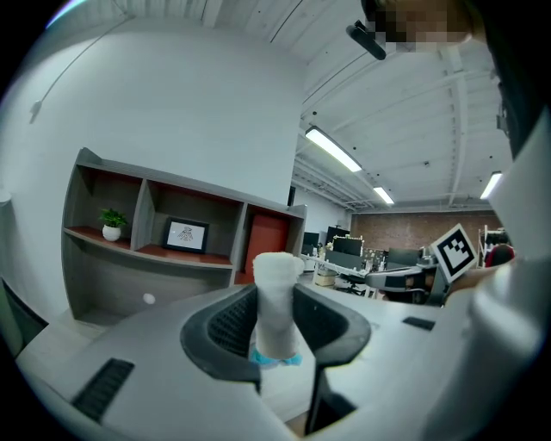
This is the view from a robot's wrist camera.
Prompt: Compute the depth of the surface at (392, 183) in camera coordinates.
Response: Maybe 264 centimetres.

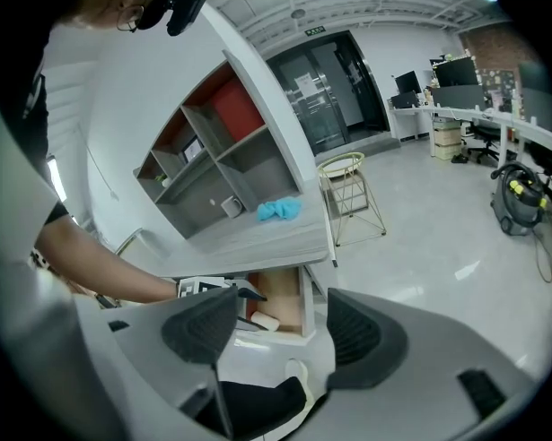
Prompt: Compute the depth of the roll @ (265, 321) in camera coordinates.
Response: Maybe 35 centimetres.

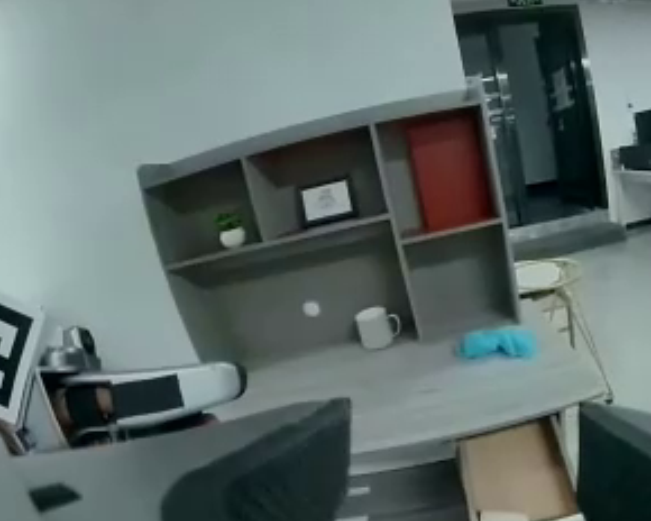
Prompt: Compute the depth of the surface at (207, 394) in camera coordinates.
Response: Maybe 20 centimetres.

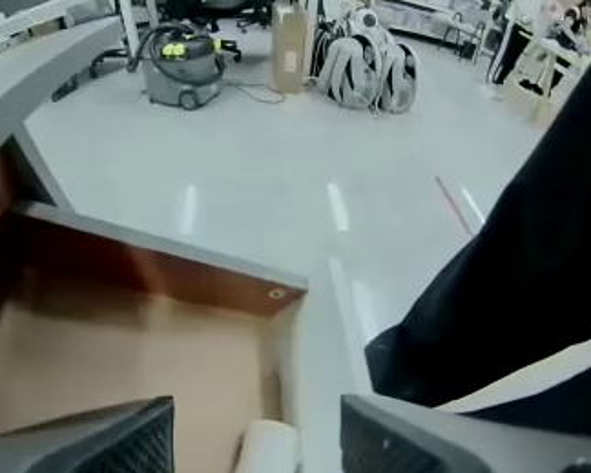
Prompt: Compute the depth of the surface at (214, 123) in camera coordinates.
Response: Maybe 146 centimetres.

